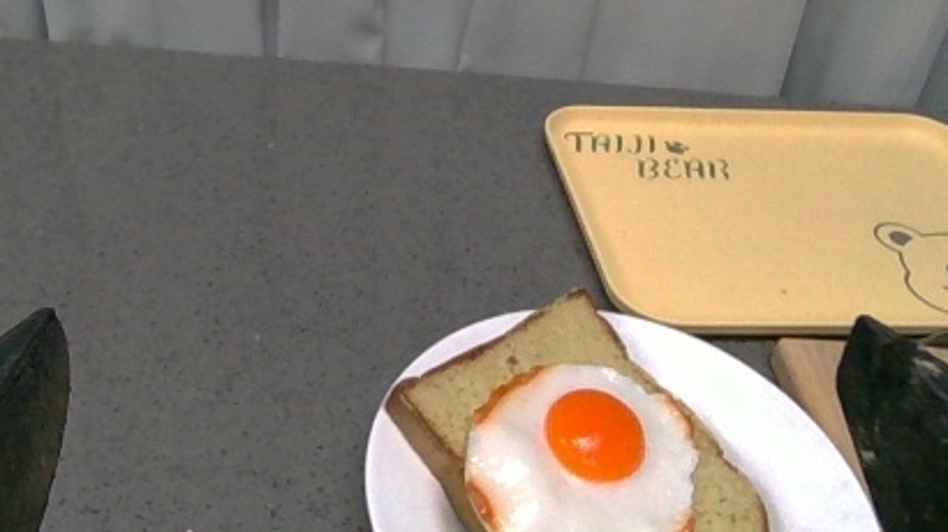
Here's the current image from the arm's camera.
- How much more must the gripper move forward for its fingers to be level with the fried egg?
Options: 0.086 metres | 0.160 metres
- 0.160 metres
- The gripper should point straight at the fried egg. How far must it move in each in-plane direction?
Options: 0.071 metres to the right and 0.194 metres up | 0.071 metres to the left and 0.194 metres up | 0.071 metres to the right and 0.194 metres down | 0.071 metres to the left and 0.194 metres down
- 0.071 metres to the right and 0.194 metres down
